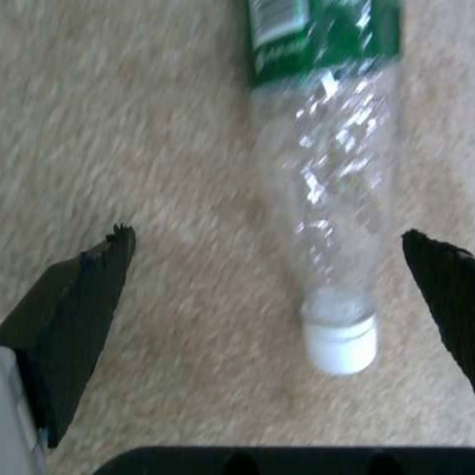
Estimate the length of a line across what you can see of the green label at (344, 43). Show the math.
Real size ≈ 5.2 cm
Edge pixels: (248, 43), (399, 43)
Apparent size = 399 - 248 = 151 px
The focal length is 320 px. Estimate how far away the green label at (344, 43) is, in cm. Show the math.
Depth = focal length * real size / apparent size = 320 * 5.2 / 151 = 11.0 cm
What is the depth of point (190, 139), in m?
0.132
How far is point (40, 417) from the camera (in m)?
0.069
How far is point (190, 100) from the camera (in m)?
0.132
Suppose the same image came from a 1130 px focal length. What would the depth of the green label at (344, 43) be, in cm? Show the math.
Depth = focal length * real size / apparent size = 1130 * 5.2 / 151 = 38.9 cm
